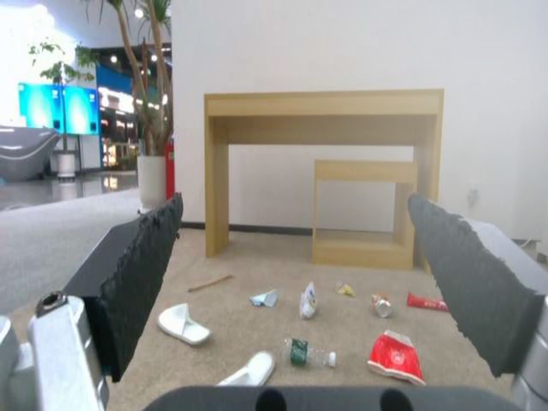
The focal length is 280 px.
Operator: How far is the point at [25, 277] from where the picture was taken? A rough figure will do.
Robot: ~5 ft
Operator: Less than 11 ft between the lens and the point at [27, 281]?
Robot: Yep
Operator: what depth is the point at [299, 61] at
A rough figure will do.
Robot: ~7 ft
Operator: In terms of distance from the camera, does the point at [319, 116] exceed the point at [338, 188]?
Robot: Nope
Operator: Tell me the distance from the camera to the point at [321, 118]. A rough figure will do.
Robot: ~6 ft
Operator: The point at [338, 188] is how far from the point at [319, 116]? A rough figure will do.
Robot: ~2 ft
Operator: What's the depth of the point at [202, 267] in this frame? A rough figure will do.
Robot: ~5 ft
